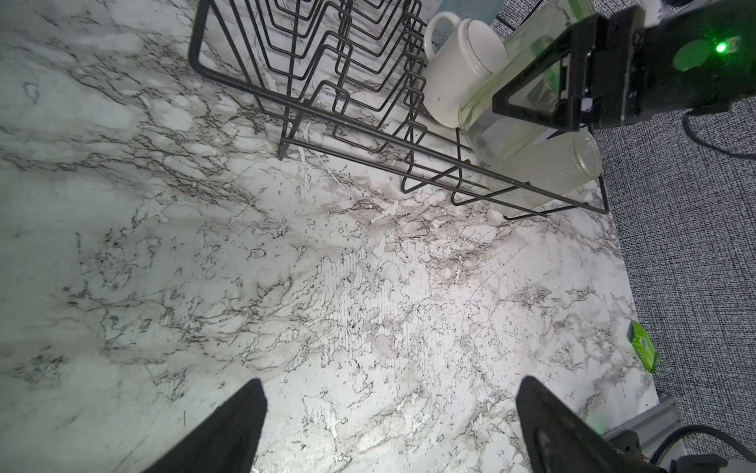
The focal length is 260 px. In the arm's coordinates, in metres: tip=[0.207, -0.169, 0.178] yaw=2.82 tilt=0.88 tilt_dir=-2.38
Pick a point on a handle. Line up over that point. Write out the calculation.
Handle: pixel (442, 15)
Going straight down, the gripper lands at: (293, 350)
Error right in the image ~ 0.113 m
Error up in the image ~ 0.334 m
Image right, in the arm's axes = (cos(yaw), sin(yaw)) = (cos(2.82), sin(2.82)) = (-0.949, 0.316)
Image up, in the arm's axes = (-sin(yaw), cos(yaw)) = (-0.316, -0.949)
Move = error right * image right + error up * image up = 0.113 * (-0.949, 0.316) + 0.334 * (-0.316, -0.949) = (-0.213, -0.281) m
Goal = tip + move = (0.207, -0.169) + (-0.213, -0.281) = (-0.006, -0.450) m
Distance to move = sqrt((-0.213)**2 + (-0.281)**2) = 0.353 m
Lined up before moving (within 0.02 m)? 0.353 >= 0.02, so no
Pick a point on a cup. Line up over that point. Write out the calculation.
Cup: pixel (471, 56)
Going straight down, the gripper lands at: (293, 350)
Error right in the image ~ 0.128 m
Error up in the image ~ 0.267 m
Image right, in the arm's axes = (cos(yaw), sin(yaw)) = (cos(2.82), sin(2.82)) = (-0.949, 0.316)
Image up, in the arm's axes = (-sin(yaw), cos(yaw)) = (-0.316, -0.949)
Move = error right * image right + error up * image up = 0.128 * (-0.949, 0.316) + 0.267 * (-0.316, -0.949) = (-0.206, -0.213) m
Goal = tip + move = (0.207, -0.169) + (-0.206, -0.213) = (0.001, -0.382) m
Distance to move = sqrt((-0.206)**2 + (-0.213)**2) = 0.296 m
Lined up before moving (within 0.02 m)? 0.296 >= 0.02, so no
